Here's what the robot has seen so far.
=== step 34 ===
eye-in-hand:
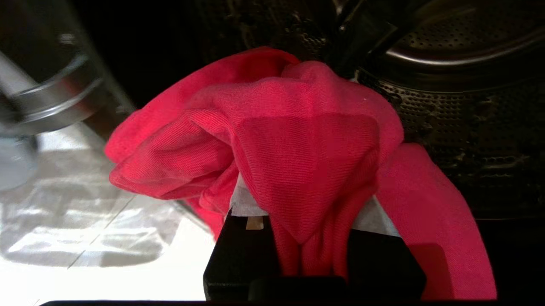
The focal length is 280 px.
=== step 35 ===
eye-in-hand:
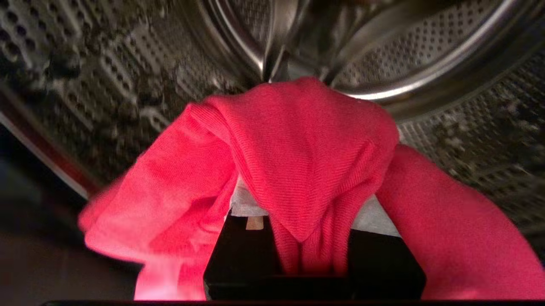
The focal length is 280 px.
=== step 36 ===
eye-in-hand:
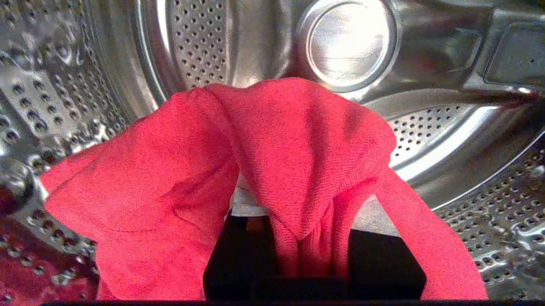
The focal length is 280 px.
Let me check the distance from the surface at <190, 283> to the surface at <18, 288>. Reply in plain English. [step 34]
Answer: Somewhere around 0.379 m.
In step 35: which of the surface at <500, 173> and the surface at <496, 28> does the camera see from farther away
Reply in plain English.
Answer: It's the surface at <496, 28>.
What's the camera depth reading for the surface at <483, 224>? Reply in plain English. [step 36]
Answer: Approximately 0.345 m.
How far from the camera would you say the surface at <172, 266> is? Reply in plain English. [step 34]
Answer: Roughly 0.666 m.
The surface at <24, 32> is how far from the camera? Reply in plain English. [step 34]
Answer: Somewhere near 0.213 m.
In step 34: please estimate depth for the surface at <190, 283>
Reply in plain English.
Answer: It's about 0.655 m away.
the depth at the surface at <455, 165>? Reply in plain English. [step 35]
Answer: 0.405 m, roughly.
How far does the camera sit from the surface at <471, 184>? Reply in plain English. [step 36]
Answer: It's 0.392 m away.
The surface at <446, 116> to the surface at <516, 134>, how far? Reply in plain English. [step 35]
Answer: I'd say 0.109 m.
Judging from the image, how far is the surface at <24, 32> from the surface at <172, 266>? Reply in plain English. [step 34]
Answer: My estimate is 0.588 m.
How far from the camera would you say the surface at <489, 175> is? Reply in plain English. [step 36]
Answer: It's roughly 0.380 m from the lens.
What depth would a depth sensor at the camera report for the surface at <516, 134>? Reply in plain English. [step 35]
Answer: Maybe 0.371 m.
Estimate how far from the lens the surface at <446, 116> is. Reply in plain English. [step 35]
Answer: Maybe 0.467 m.
